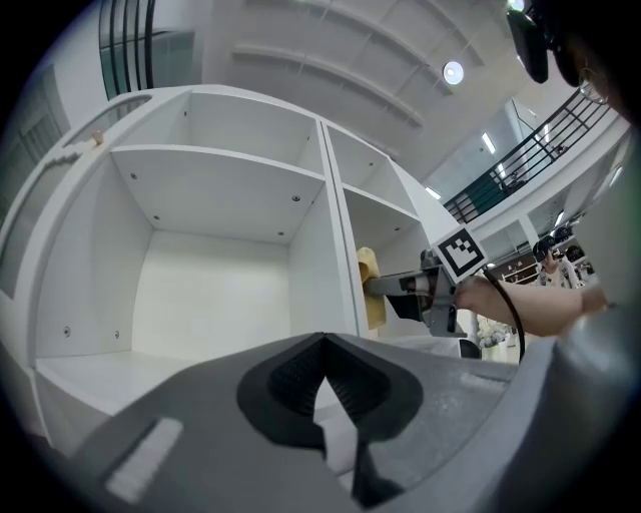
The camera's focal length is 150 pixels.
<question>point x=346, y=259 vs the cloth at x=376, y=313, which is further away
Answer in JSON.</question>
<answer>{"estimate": "cloth at x=376, y=313"}</answer>
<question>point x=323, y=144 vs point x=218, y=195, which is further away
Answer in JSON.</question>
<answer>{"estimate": "point x=323, y=144"}</answer>
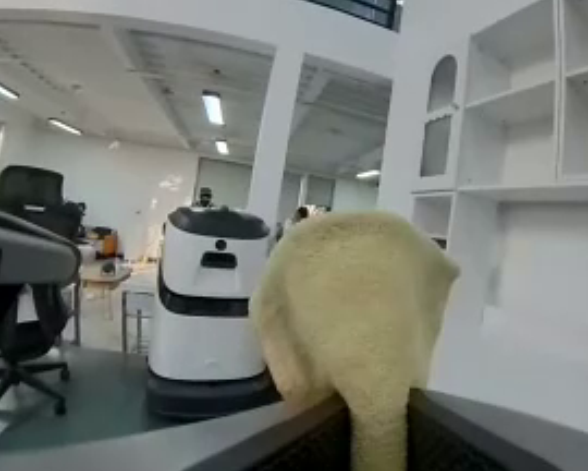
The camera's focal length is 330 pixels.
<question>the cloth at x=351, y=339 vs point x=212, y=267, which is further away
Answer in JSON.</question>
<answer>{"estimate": "point x=212, y=267"}</answer>
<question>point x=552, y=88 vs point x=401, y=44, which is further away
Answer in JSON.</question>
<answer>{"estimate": "point x=401, y=44"}</answer>
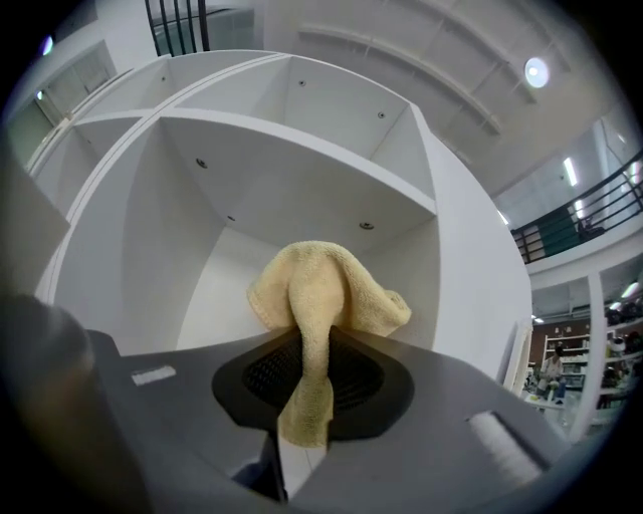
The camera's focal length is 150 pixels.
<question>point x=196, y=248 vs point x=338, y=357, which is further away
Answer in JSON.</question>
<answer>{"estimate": "point x=196, y=248"}</answer>
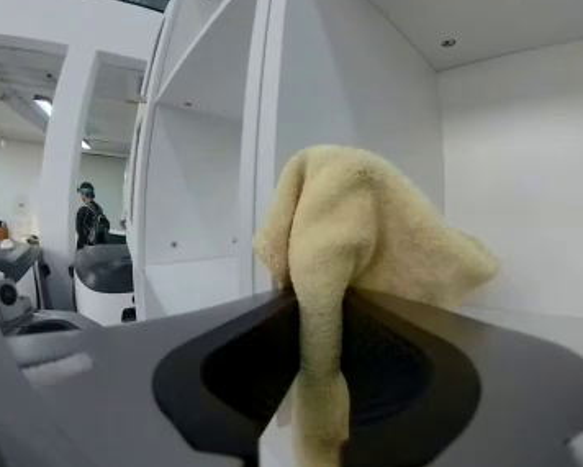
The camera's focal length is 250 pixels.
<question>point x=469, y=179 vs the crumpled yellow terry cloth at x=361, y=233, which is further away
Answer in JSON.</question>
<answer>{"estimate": "point x=469, y=179"}</answer>
